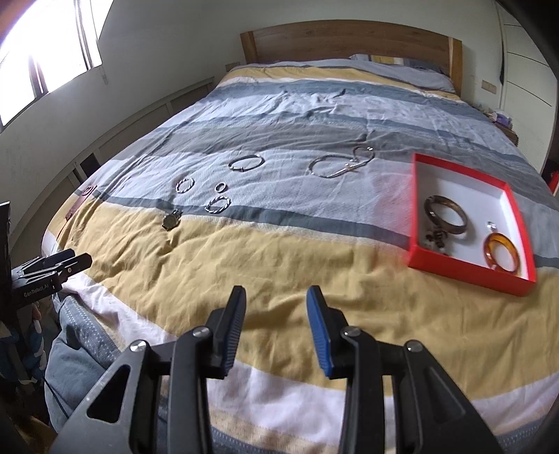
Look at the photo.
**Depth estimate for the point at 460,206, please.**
244 mm

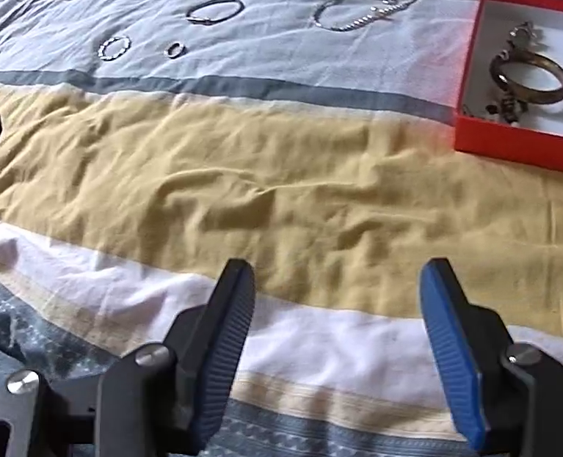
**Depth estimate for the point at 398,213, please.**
302 mm

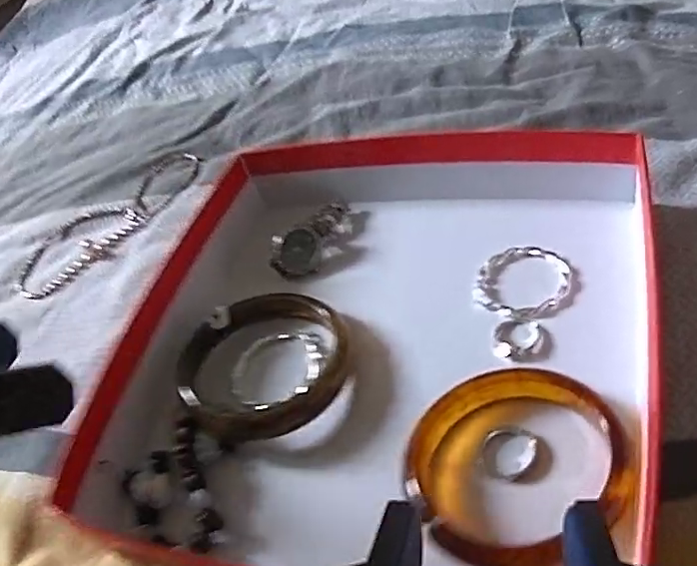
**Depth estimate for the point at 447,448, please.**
203 mm

